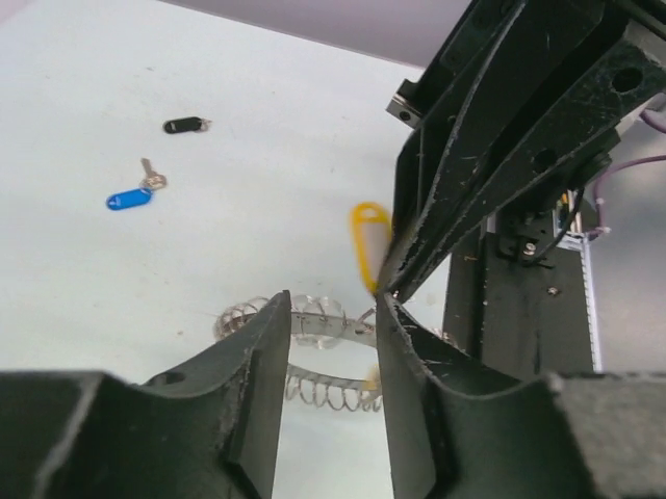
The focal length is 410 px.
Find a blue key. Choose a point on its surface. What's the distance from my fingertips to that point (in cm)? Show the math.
Where the fingertips would meet: at (331, 300), depth ≈ 14.9 cm
Blue key: at (139, 197), depth ≈ 45.6 cm
Forward = object depth - fingertip depth = 45.6 - 14.9 = 30.7 cm
Right of the fingertips ≈ -22.0 cm
Down from the fingertips ≈ -8.0 cm
Distance = √(forward² + right² + down²) = √(30.7² + (-22.0)² + (-8.0)²) = 38.6 cm
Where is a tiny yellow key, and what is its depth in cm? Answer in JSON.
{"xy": [368, 218], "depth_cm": 48.4}
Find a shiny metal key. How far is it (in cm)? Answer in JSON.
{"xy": [153, 181], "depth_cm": 47.2}
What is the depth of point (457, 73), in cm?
16.5
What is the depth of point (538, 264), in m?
0.471
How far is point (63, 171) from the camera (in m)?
0.466
